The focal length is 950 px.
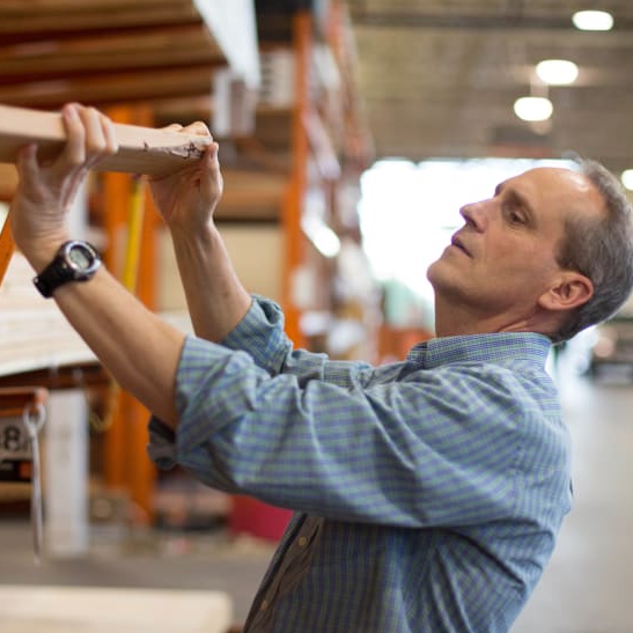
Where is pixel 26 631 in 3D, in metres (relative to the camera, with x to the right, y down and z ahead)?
(-0.86, 0.94, 2.83)

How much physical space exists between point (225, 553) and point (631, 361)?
16.3 meters

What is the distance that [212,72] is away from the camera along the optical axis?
10.3 feet

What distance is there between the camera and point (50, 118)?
3.64ft

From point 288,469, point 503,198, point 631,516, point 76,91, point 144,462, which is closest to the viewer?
point 288,469

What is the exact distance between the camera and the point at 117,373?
4.22 ft

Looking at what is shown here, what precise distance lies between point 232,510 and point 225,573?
0.64 m

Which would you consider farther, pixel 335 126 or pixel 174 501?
pixel 335 126

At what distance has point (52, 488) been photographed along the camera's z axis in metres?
5.41

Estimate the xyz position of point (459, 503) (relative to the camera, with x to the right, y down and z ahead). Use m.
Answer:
(0.21, 0.27, 1.37)

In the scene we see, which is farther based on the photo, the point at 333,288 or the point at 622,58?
the point at 622,58

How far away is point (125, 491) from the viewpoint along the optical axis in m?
6.09

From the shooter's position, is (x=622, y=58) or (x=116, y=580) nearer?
(x=116, y=580)

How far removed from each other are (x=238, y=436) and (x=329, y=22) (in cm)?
685

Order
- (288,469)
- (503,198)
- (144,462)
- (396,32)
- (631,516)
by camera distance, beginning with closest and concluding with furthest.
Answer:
(288,469)
(503,198)
(144,462)
(631,516)
(396,32)

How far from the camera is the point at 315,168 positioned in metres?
6.88

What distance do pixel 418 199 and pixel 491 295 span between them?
2446 cm

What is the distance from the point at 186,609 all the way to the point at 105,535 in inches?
109

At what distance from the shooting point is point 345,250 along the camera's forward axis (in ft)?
35.1

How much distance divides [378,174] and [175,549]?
850 inches

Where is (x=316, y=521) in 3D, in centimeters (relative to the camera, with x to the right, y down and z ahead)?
(0, 36, 165)

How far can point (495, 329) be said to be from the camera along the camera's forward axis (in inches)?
67.5

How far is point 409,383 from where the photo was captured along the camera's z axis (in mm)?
1482
